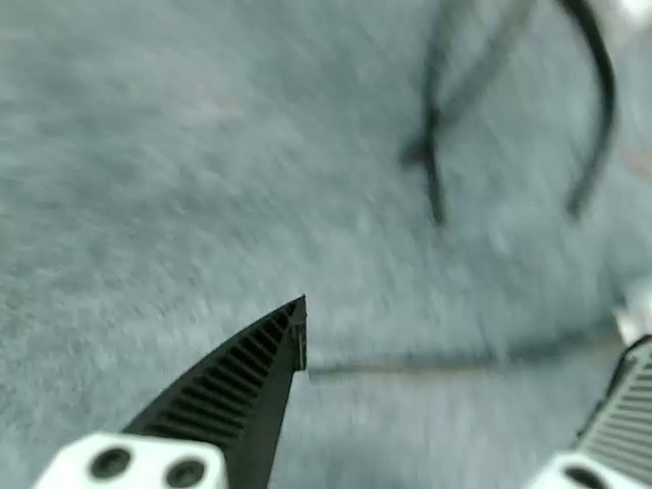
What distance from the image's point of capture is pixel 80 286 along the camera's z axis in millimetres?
222

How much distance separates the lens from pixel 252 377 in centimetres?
10.1

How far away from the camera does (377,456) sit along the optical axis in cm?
21.0

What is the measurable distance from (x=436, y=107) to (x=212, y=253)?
117mm

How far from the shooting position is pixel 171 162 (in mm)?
211

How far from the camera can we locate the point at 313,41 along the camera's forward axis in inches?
7.87

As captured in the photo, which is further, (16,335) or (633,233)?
(16,335)

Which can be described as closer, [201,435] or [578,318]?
[201,435]

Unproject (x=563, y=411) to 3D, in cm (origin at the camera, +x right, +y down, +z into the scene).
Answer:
(10.1, 7.0, 19.6)

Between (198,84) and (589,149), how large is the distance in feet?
0.55

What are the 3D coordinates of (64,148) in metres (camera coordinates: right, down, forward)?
(-0.124, -0.046, 0.219)

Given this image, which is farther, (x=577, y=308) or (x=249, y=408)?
(x=577, y=308)

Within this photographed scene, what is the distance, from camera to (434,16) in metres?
0.19

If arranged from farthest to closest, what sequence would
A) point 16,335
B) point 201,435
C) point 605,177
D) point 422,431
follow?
point 16,335 → point 422,431 → point 605,177 → point 201,435

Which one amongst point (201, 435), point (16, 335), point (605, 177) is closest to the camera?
point (201, 435)

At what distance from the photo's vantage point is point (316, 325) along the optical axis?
0.21m

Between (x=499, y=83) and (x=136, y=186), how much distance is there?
166mm

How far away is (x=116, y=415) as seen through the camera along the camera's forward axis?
0.23m

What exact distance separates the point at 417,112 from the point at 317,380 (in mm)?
126

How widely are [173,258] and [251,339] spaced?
11.7 cm

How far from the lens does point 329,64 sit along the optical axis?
19.9 centimetres

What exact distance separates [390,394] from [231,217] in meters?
0.11

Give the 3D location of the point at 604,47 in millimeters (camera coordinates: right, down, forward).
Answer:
(111, -79, 183)
